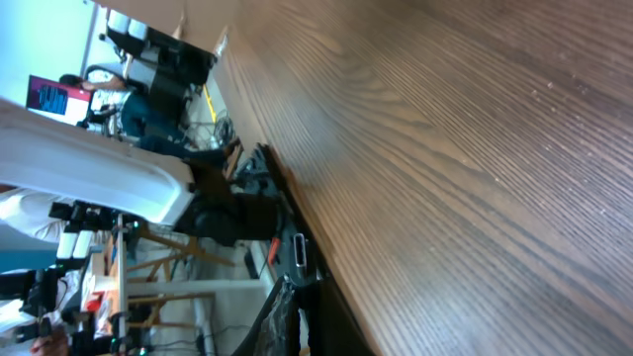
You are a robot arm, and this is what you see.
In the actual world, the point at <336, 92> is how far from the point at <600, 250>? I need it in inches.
12.6

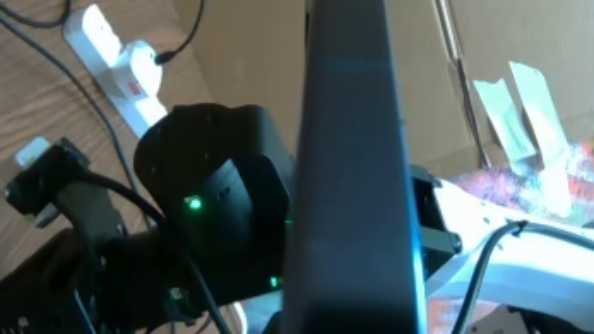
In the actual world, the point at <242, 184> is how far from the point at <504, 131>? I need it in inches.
34.3

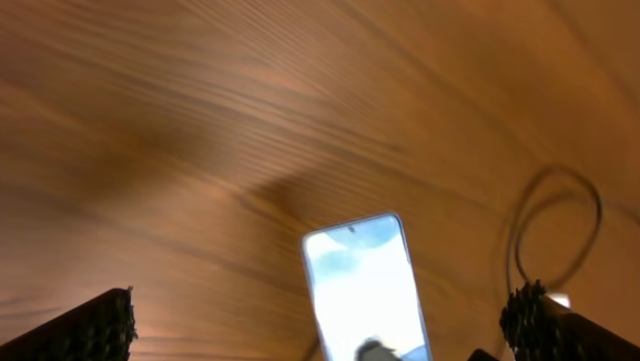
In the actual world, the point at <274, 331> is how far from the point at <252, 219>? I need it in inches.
5.5

